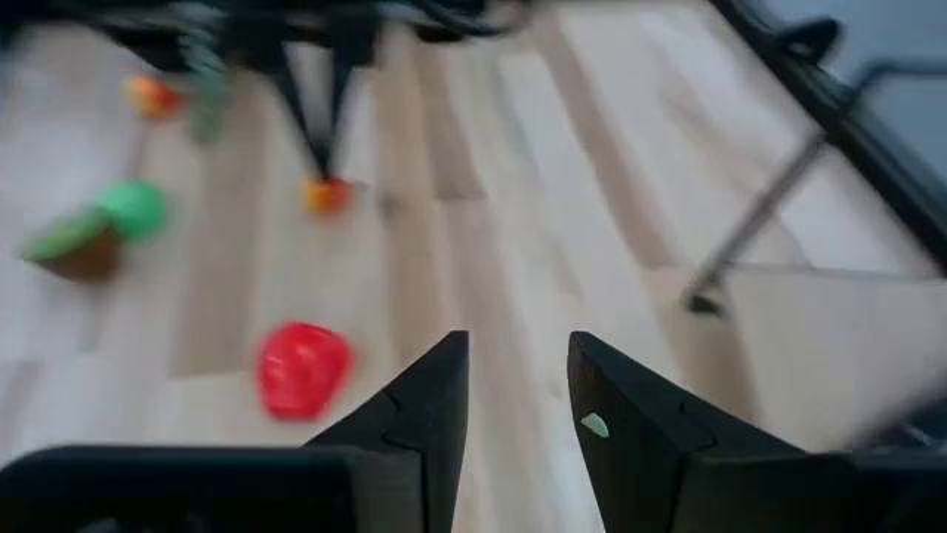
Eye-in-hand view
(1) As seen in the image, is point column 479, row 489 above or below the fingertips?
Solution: In the image, point column 479, row 489 is below the fingertips.
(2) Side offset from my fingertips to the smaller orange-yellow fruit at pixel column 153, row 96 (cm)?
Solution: My estimate is 27.8 cm to the left.
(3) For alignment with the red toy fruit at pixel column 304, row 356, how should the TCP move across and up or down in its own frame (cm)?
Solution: Move the gripper 10.6 cm to the left and 8.4 cm down.
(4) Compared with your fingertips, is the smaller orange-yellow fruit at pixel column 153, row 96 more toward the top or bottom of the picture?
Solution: The smaller orange-yellow fruit at pixel column 153, row 96 is closer to the top edge than the fingertips.
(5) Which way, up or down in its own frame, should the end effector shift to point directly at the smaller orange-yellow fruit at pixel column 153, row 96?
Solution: Move the gripper up.
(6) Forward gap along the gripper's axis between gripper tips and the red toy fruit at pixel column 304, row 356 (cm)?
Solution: About 13.7 cm along the axis.
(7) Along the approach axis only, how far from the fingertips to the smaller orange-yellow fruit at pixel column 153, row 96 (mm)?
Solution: 325 mm ahead.
